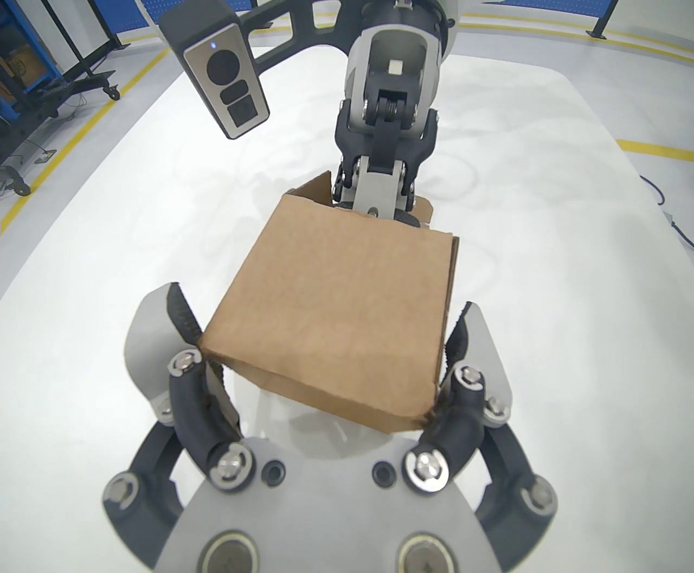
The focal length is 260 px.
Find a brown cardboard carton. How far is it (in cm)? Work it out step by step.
Position in the image: (333, 313)
Edge pixels: (248, 256), (442, 354)
Apparent size = √((442 − 248)² + (354 − 256)²) = 217 px
Physical size ≈ 8.7 cm
Distance from the camera = focal length × physical size / apparent size = 260 × 8.7 / 217 = 10.4 cm
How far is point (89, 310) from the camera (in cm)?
18.7
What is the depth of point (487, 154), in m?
0.264
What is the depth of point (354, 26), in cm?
15.1
